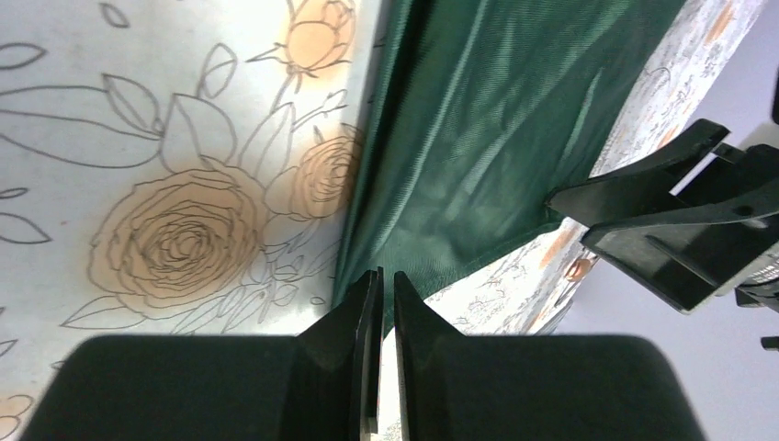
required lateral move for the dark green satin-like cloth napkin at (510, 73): right
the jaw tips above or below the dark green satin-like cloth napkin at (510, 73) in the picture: below
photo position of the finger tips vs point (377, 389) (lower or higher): higher
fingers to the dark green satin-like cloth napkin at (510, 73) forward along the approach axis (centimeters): 6
